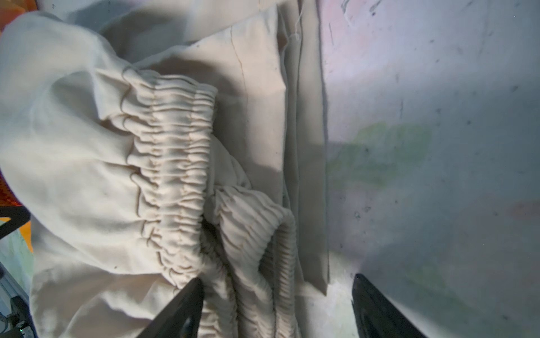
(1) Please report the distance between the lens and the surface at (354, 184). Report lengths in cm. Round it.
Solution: Around 10 centimetres.
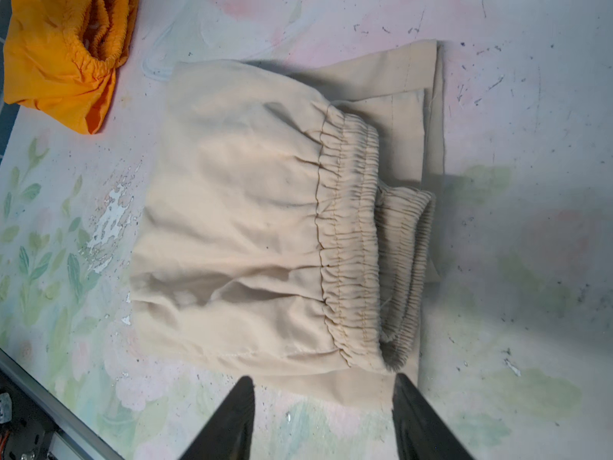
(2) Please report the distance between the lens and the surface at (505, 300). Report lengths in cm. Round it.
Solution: Around 17 centimetres.
